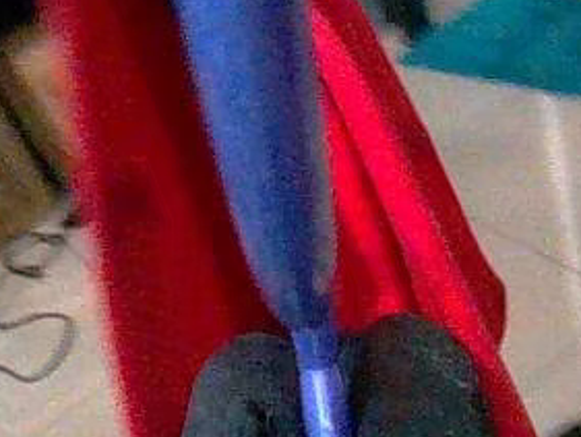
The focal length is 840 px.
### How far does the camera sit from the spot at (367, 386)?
The spot at (367, 386) appears at a camera distance of 7.4 cm.

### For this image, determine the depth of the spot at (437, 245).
The estimated depth of the spot at (437, 245) from the camera is 11.1 cm.

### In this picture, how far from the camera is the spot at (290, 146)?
Looking through the camera, the spot at (290, 146) is about 6.1 cm away.

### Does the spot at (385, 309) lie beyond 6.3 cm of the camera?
Yes.

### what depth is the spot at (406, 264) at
From the lens, the spot at (406, 264) is about 11.6 cm away.

